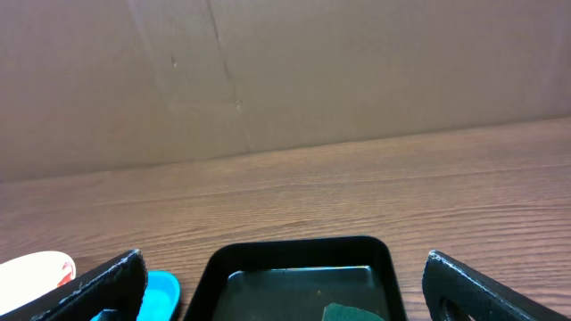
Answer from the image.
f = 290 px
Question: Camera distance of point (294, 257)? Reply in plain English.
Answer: Along the camera's viewing axis, point (294, 257) is 12.6 inches out.

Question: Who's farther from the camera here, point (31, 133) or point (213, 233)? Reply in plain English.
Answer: From the camera's viewpoint, the farther of point (31, 133) and point (213, 233) is point (31, 133).

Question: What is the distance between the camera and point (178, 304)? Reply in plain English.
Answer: Point (178, 304) lies at roughly 12.5 inches from the camera.

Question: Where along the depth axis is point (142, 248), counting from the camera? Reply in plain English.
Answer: The distance from the camera to point (142, 248) is 16.7 inches.

